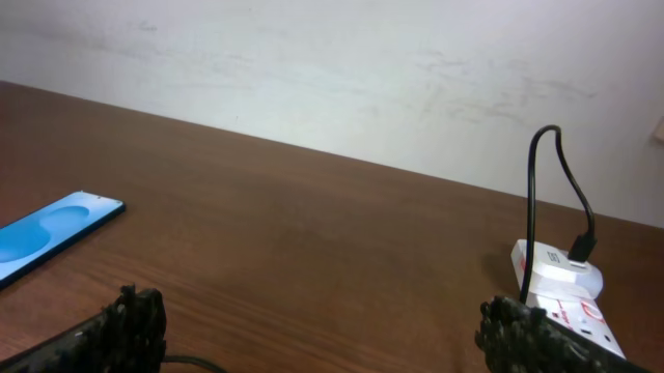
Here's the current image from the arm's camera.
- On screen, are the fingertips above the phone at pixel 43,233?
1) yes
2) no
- 2)
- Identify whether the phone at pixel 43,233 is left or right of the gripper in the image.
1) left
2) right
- 1)
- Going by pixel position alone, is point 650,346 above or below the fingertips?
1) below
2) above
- 1)
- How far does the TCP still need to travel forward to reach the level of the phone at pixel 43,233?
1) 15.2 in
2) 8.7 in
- 2)
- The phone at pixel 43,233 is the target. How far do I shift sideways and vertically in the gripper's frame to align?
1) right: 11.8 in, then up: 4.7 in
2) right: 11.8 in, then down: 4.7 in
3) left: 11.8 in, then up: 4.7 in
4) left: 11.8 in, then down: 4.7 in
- 4)
